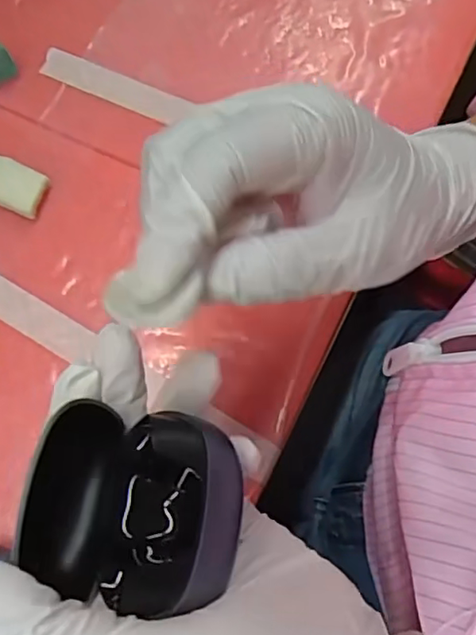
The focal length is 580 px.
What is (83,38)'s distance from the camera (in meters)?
0.35

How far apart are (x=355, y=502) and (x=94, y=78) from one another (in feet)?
0.98

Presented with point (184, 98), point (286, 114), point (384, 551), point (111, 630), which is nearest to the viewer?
point (111, 630)

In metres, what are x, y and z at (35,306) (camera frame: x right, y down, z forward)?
(-0.105, -0.006, 0.294)

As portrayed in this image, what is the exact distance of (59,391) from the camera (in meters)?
0.18

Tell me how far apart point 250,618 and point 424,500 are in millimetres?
67

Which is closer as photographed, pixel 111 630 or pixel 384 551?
pixel 111 630

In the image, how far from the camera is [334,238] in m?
0.17

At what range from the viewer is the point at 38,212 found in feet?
1.01

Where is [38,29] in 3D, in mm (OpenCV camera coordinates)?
(-120, -174, 347)

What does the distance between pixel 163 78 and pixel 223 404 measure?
194mm

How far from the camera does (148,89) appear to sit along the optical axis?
336 millimetres

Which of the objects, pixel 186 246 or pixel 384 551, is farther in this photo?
pixel 384 551

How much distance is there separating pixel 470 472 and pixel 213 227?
11.0 cm

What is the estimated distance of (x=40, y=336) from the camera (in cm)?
29.0

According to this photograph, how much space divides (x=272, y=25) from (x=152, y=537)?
1.011 ft

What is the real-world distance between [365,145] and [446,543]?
11.9 centimetres

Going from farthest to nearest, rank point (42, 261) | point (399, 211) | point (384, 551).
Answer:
point (42, 261) > point (384, 551) > point (399, 211)

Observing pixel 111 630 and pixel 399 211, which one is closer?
pixel 111 630

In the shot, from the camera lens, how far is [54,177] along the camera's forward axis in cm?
31.6

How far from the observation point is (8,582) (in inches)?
5.52

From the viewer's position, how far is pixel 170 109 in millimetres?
333

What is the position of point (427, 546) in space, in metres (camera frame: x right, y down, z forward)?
(0.056, 0.068, 0.172)
